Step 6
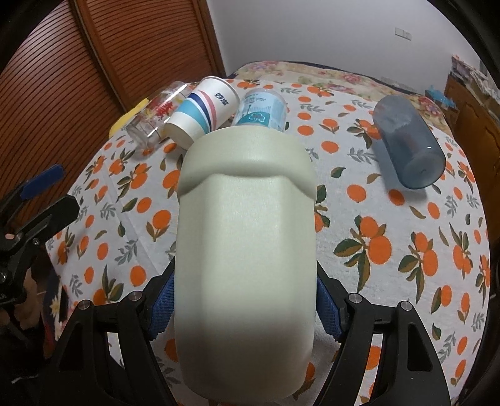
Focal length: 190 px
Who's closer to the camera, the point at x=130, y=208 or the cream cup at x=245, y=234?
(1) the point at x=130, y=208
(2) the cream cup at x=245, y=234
(2)

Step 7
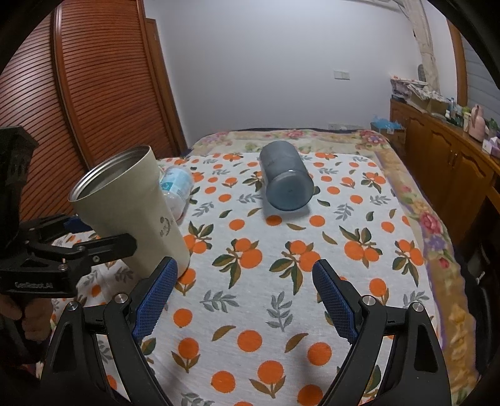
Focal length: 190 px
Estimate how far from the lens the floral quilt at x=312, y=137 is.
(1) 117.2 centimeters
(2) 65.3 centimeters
(1)

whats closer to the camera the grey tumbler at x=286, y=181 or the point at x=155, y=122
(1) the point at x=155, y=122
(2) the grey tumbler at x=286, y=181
(2)

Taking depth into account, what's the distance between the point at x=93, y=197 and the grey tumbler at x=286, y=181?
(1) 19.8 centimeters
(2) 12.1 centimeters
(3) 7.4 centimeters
(1)

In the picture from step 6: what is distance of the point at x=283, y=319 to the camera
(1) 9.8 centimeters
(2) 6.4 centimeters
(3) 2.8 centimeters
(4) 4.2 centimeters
(2)

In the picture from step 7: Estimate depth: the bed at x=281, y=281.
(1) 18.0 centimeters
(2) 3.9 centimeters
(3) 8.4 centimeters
(1)

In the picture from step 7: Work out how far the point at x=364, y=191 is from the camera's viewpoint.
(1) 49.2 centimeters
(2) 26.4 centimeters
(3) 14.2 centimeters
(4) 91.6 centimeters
(2)

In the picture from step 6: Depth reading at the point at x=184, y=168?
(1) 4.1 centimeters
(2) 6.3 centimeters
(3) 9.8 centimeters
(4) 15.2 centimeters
(3)

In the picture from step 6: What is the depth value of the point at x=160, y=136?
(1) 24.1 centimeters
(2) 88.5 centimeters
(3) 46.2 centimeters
(1)

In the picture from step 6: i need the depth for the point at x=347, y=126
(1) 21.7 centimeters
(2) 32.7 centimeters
(1)

